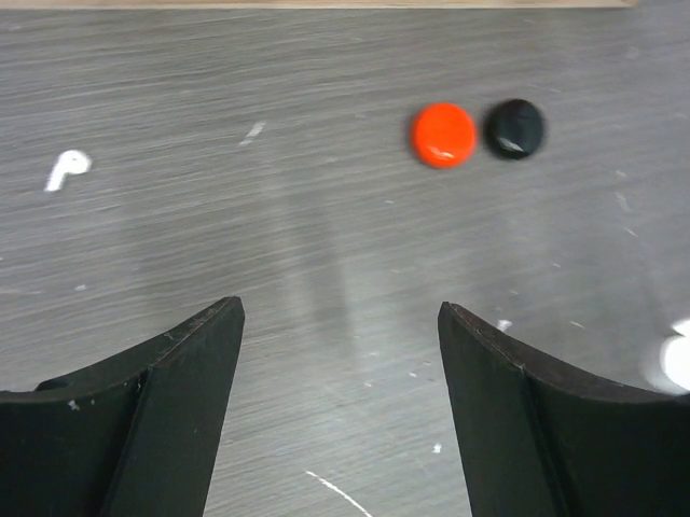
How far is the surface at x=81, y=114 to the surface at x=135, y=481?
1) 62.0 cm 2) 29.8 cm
2) 29.8 cm
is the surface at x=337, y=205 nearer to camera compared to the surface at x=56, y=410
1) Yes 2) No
2) No
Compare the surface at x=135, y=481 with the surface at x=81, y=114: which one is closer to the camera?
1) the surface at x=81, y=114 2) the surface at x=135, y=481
2) the surface at x=135, y=481
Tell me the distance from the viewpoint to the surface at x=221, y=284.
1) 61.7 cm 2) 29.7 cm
2) 29.7 cm
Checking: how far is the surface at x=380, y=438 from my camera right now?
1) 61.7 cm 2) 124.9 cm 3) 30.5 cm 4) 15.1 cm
3) 30.5 cm
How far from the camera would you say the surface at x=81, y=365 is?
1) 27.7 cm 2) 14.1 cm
1) 27.7 cm
